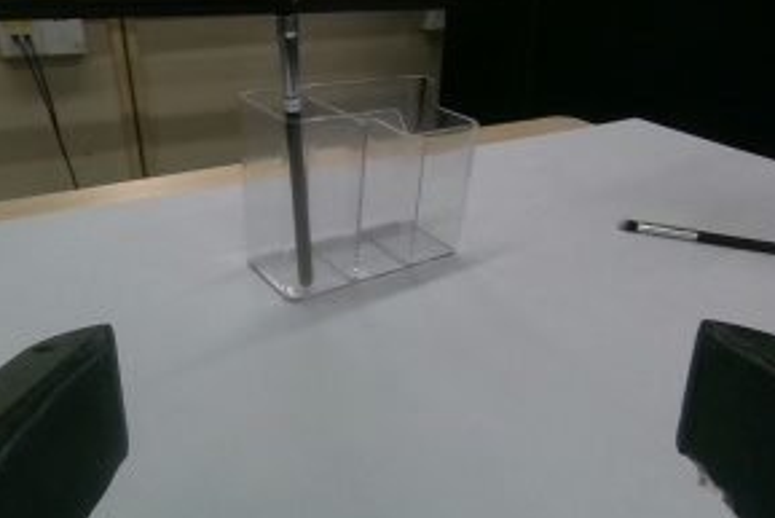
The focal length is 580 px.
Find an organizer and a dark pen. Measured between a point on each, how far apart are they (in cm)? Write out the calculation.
Organizer: at (387, 146), depth ≈ 30.3 cm
Dark pen: at (634, 226), depth ≈ 42.1 cm
Gap across the image ≈ 19.0 cm
Depth gap = 42.1 - 30.3 = 11.8 cm
Straight-line distance = √(gap across the image² + depth gap²) = √(19.0² + 11.8²) = 22.4 cm
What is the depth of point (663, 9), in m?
1.142
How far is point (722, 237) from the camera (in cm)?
40.5
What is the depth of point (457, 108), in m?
1.514
